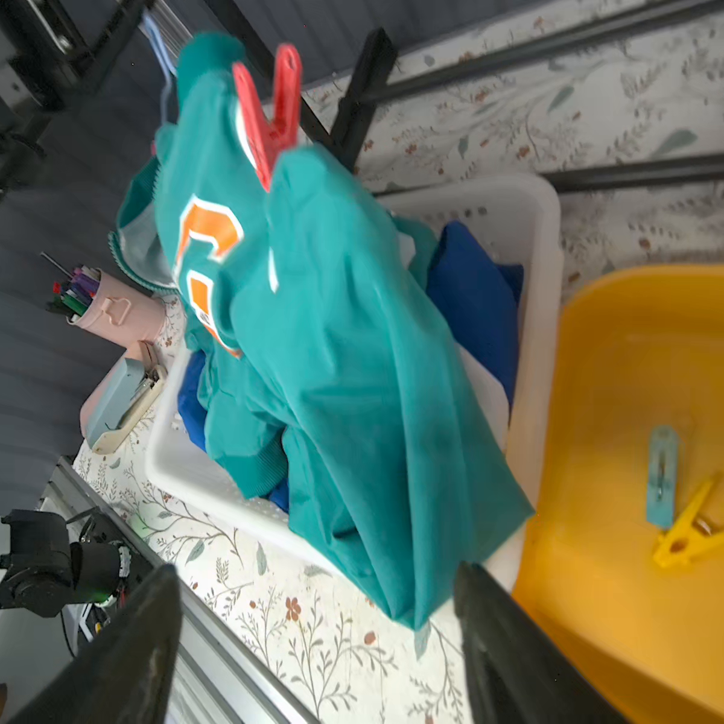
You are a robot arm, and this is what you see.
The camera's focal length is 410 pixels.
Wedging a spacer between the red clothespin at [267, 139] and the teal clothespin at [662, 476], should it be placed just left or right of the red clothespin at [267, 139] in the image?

right

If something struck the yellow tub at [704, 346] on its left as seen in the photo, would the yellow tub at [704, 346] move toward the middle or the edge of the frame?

the edge

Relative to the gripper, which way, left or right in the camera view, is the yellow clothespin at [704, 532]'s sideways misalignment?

right

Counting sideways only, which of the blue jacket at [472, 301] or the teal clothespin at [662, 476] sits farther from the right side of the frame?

the blue jacket

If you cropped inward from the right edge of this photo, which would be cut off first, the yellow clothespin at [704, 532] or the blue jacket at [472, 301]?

the yellow clothespin

